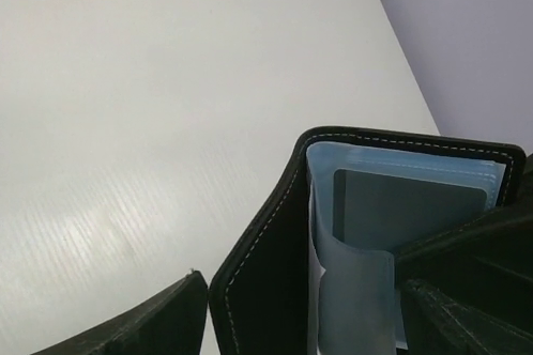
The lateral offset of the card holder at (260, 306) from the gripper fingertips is 11 mm left.
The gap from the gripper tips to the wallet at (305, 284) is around 5 mm.
